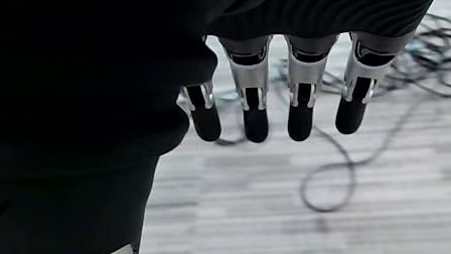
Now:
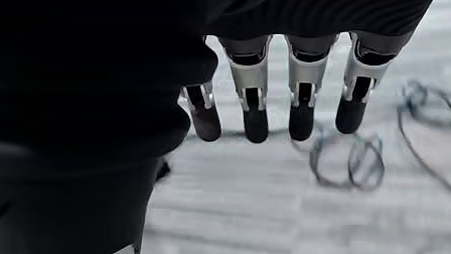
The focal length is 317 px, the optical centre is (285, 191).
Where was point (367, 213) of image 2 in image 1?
[262, 160]
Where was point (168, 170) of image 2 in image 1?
hidden
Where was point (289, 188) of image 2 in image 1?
[190, 152]
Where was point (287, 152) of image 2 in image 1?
hidden
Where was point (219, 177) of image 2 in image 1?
hidden
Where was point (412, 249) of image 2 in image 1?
[298, 181]
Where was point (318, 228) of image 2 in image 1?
[221, 179]
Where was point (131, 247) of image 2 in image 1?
on the gripper
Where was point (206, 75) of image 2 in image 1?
on the gripper
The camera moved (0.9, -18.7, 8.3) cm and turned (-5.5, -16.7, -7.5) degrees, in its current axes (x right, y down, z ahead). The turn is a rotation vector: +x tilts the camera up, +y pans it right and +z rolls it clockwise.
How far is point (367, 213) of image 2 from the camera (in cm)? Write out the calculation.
Match in image 1: (262, 160)
Lens distortion: small
Without the rotation = (262, 160) rotated by (5.5, 16.7, 7.5) degrees = (362, 131)
Disparity in y = 131 - 213 = -82 px
Pixels from centre = 131 - 191 = -60 px
Depth = (focal length * move down - pixels from centre * move ahead) / disparity = (317 * (-18.7) - (-60) * 8.3) / (-82) = (-5927.9 - (-498)) / (-82) = -5429.9 / (-82) = 66.2 cm
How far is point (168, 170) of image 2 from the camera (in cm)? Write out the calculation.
Match in image 1: hidden, so can't triangulate
Depth ≈ 87.0 cm
